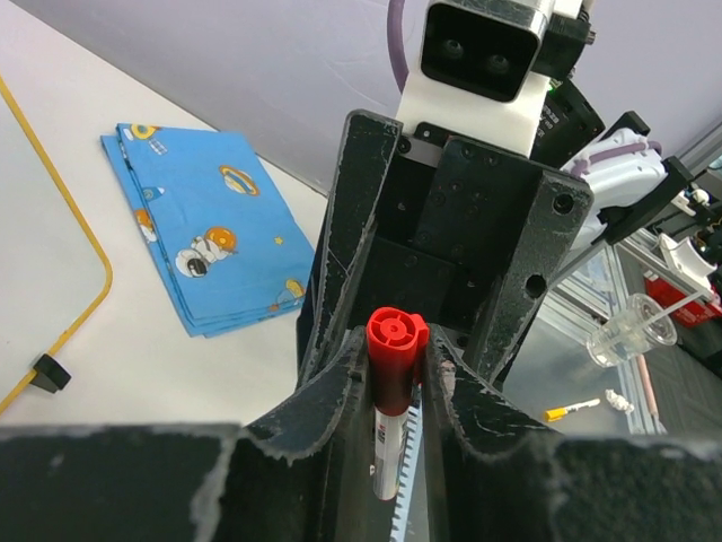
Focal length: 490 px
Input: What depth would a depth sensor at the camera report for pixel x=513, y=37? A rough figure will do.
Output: 0.17 metres
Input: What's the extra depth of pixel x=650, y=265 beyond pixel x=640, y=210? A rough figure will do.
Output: 0.74 metres
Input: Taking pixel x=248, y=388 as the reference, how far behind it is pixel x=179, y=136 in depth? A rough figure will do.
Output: 0.15 metres
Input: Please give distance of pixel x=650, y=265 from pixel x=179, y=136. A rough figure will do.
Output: 1.16 metres
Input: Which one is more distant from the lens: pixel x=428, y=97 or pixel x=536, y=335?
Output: Pixel x=536, y=335
